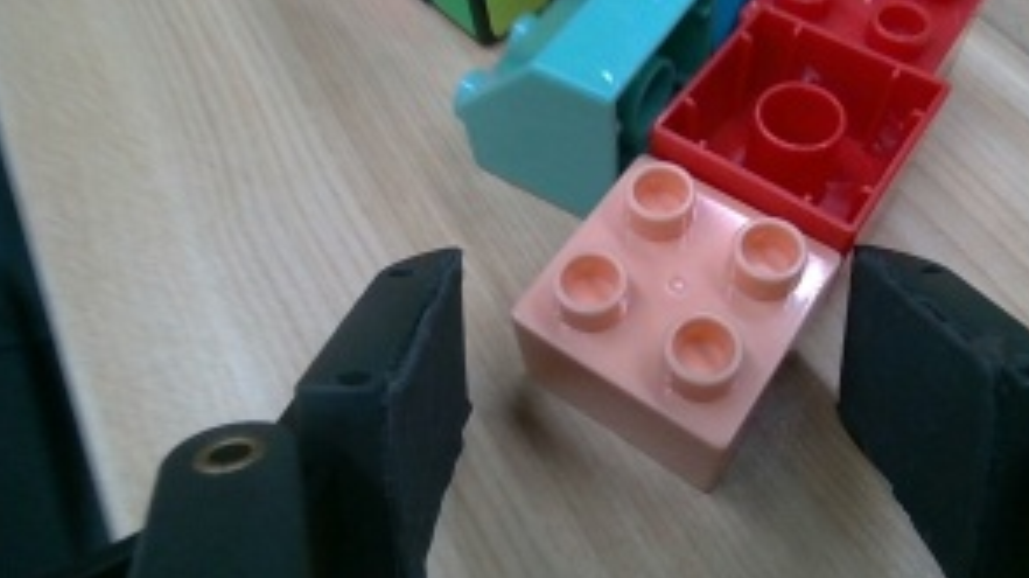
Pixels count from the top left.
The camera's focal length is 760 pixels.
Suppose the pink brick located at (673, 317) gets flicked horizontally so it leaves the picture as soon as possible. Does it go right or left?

right

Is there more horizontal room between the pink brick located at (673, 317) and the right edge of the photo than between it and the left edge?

no

